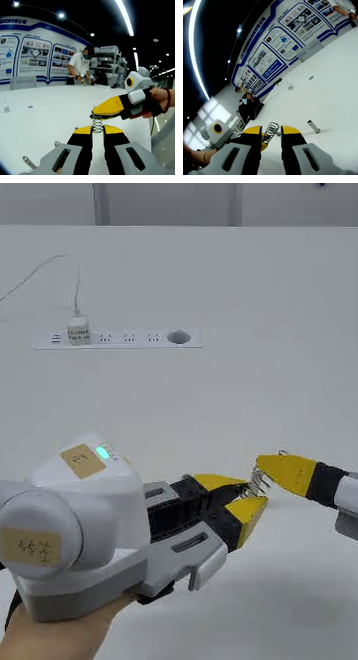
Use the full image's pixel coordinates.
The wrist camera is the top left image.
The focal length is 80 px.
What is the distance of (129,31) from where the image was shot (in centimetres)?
165.0

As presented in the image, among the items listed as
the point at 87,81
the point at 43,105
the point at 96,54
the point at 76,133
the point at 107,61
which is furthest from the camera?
the point at 107,61

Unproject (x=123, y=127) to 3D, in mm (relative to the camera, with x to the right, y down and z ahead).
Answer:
(159, 179, 286)

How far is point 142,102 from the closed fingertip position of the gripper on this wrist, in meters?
0.100

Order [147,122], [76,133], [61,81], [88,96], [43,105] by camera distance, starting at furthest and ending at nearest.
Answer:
1. [61,81]
2. [88,96]
3. [43,105]
4. [147,122]
5. [76,133]

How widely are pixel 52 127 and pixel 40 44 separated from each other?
2.250 metres

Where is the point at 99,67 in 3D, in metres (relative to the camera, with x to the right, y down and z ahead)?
(0.376, -0.646, 2.431)

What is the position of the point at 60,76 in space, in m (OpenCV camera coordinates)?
(-0.912, -0.359, 2.462)

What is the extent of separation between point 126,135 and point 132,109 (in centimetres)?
19.3

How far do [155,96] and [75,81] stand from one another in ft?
4.802

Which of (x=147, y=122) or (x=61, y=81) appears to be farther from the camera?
(x=61, y=81)

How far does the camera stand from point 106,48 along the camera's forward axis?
2.363m

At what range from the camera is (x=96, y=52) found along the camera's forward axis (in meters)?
2.578

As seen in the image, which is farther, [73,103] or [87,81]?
[87,81]

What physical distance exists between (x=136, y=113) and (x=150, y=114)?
67 mm

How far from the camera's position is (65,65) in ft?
8.291

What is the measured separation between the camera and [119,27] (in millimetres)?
2077

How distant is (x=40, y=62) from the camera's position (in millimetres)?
1812

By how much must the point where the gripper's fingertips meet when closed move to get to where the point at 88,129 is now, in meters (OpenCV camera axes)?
(-0.015, -0.007, -0.023)

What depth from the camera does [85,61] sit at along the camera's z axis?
156.4 centimetres

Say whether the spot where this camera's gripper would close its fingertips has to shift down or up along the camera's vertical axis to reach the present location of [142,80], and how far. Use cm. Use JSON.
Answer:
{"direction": "up", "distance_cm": 7.9}

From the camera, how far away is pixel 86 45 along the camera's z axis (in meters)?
3.096

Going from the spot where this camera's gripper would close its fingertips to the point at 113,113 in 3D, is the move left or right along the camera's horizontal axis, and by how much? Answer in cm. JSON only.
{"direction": "right", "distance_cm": 2.5}

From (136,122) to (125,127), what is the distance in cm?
8.6

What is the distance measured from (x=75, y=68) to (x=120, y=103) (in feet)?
4.936

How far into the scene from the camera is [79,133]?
80mm

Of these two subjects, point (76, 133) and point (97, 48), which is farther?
point (97, 48)
